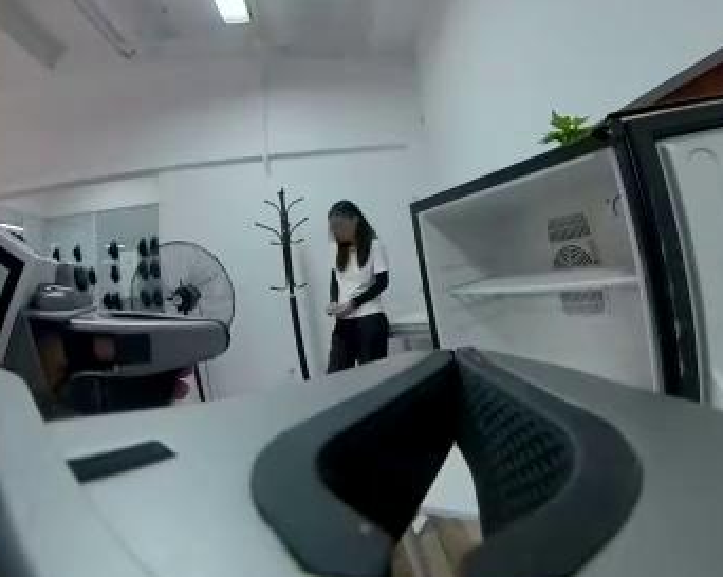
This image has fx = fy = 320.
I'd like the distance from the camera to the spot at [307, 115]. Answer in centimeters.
Close to 265.0 centimeters.

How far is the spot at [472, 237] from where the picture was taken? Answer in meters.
It's roughly 0.622 meters from the lens.

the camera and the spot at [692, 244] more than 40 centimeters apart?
no

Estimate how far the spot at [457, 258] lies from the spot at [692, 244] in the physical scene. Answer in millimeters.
I'd say 436 millimeters.

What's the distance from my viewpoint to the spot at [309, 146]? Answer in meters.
Approximately 2.665 meters.

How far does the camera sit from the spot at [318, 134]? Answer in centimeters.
Looks like 266.0 centimeters.

